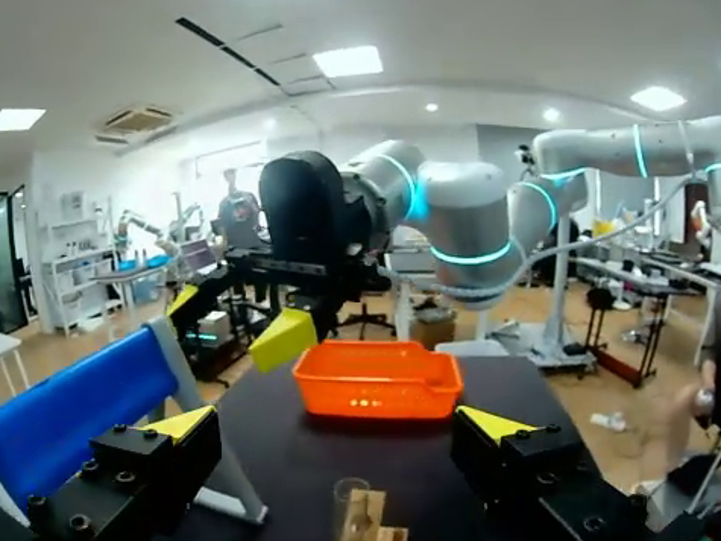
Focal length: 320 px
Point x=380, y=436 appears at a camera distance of 0.480 m.
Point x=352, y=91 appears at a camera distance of 3.439 m.
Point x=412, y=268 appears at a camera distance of 1.909 m.
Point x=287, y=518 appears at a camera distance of 0.309 m.
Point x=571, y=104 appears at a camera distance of 3.126 m.
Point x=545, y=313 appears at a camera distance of 3.162 m.
